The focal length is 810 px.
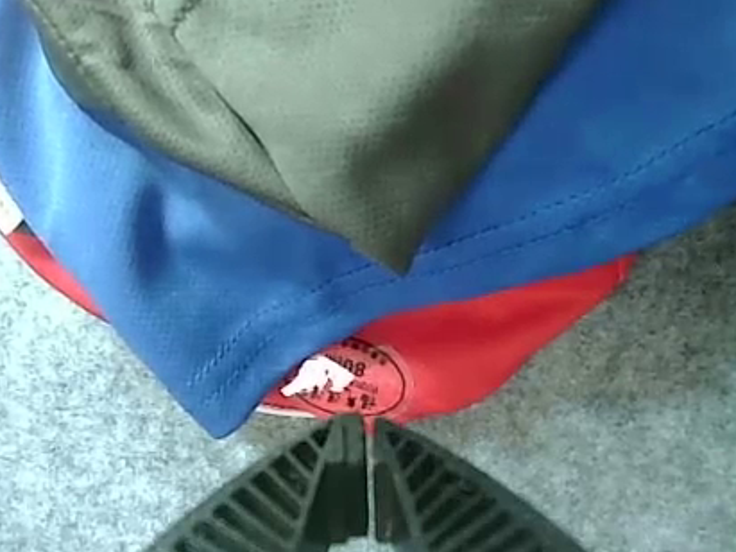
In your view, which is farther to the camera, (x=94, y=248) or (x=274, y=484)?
(x=94, y=248)

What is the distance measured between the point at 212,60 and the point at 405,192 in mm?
44

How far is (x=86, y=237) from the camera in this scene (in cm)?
18.6

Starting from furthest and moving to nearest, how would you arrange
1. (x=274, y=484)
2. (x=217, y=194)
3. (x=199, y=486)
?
(x=199, y=486) → (x=217, y=194) → (x=274, y=484)

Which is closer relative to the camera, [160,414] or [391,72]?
[391,72]

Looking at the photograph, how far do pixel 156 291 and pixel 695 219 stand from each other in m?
0.119

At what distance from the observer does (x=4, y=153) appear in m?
0.186

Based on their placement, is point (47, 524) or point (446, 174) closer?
point (446, 174)

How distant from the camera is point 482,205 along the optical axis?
0.161 meters

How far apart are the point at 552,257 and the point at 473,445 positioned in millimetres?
82

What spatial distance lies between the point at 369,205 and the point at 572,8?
4.7cm

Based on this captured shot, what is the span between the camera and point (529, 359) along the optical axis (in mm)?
222

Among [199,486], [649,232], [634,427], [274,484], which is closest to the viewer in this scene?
[274,484]

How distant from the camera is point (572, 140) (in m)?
0.152

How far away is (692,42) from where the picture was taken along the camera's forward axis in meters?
0.148

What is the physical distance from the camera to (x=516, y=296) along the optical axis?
0.202 metres

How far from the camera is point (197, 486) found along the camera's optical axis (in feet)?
0.849

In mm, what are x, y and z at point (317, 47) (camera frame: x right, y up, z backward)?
(-9, 40, -144)

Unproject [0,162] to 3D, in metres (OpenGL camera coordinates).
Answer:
(-0.082, 0.025, -0.187)

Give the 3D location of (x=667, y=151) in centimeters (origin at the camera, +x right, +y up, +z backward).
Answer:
(5.7, 2.4, -15.3)

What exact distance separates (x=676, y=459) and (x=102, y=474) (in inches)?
7.10

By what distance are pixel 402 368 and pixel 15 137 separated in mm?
105

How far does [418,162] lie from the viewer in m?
0.145
